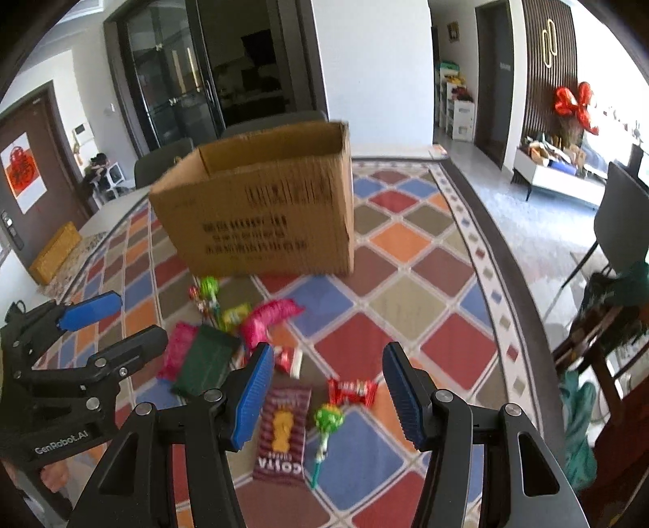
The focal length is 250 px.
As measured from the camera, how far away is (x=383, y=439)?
0.568 feet

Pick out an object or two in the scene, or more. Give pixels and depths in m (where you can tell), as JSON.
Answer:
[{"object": "chair", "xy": [621, 219]}, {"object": "red candy", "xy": [352, 391], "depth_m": 0.192}, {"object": "yellow box", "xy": [55, 252]}, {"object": "green lollipop", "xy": [327, 423], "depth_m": 0.174}, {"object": "maroon Costa packet", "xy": [282, 435], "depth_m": 0.177}, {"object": "side stool", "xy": [600, 325]}]

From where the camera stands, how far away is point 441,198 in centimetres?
39.7

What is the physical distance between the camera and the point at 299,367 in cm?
22.1

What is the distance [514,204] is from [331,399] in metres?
2.221

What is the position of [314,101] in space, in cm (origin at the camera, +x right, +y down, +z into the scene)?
(-7.6, -98.3, 112.4)

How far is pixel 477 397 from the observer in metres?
0.181

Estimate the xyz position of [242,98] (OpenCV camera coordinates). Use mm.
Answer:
(-1194, -2528, 2669)

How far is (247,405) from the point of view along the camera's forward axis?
0.074 metres

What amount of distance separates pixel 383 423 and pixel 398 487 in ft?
0.195

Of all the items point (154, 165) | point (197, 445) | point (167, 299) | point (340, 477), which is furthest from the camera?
point (154, 165)

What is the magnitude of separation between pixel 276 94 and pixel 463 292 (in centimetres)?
345.8

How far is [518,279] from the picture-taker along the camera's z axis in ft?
0.846

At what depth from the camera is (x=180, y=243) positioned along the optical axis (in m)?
0.276

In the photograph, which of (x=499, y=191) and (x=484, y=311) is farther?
(x=499, y=191)

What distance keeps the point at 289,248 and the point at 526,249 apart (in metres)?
1.665

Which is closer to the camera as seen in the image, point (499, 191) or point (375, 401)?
point (375, 401)

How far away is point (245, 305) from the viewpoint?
0.277 meters
